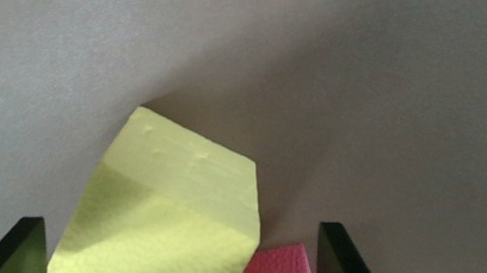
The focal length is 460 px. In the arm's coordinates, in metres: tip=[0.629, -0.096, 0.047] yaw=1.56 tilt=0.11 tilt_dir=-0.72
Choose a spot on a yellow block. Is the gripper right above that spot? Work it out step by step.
Yellow block: at (167, 244)
Spot straight below the gripper: (182, 245)
Error right in the picture ≈ -0.004 m
Error up in the picture ≈ 0.006 m
Picture right, in the arm's axes = (cos(yaw), sin(yaw)) = (cos(1.56), sin(1.56)) = (0.011, 1.000)
Picture up, in the arm's axes = (-sin(yaw), cos(yaw)) = (-1.000, 0.011)
Move = error right × picture right + error up × picture up = -0.004 × (0.011, 1.000) + 0.006 × (-1.000, 0.011) = (-0.006, -0.004) m
Goal = tip + move = (0.629, -0.096) + (-0.006, -0.004) = (0.623, -0.100) m
Distance to move = √((-0.006)² + (-0.004)²) = 0.007 m
Lined up (within 0.02 m)? 0.007 < 0.02, so yes
